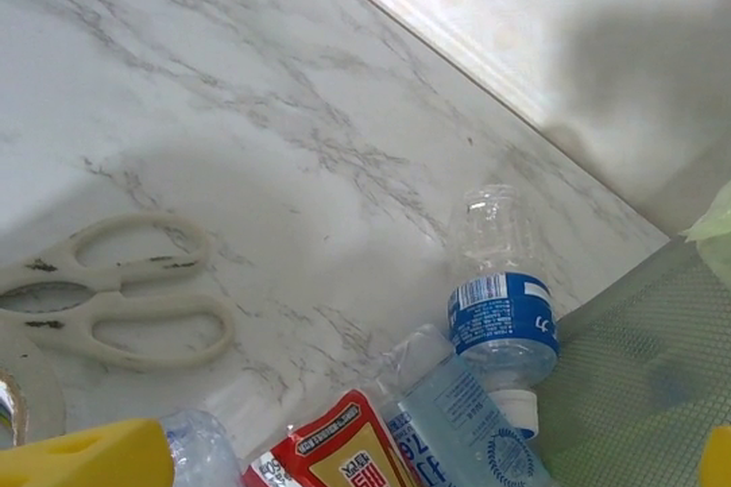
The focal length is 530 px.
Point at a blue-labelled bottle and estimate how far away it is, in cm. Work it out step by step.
Pixel: (502, 321)
Edges: (449, 321), (550, 305)
Apparent span = √((550 − 449)² + (321 − 305)²) = 102 px
Physical span ≈ 6.0 cm
Depth = focal length × physical span / apparent span = 530 × 6.0 / 102 = 31.2 cm
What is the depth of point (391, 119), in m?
0.42
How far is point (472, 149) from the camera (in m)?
0.47
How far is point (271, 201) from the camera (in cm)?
31.9
